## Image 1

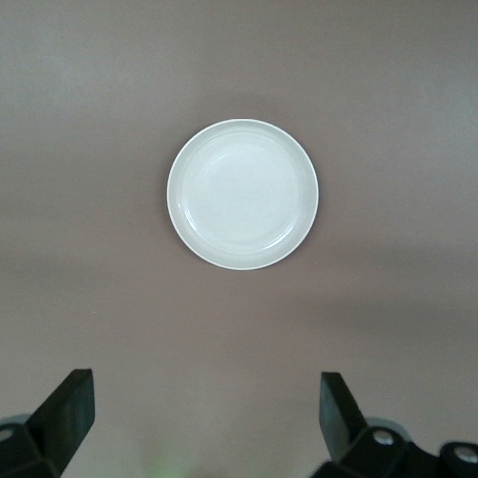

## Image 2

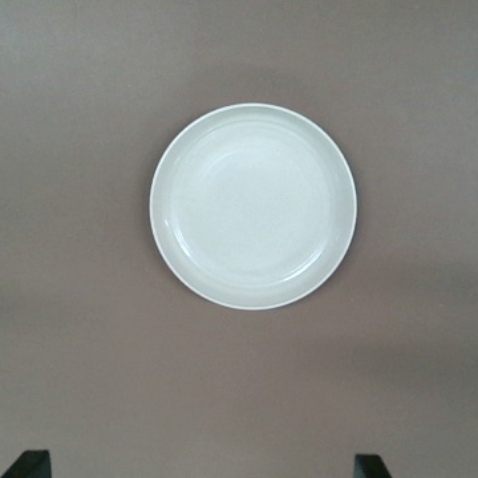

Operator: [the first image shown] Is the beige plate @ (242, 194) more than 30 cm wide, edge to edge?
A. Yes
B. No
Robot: B. No
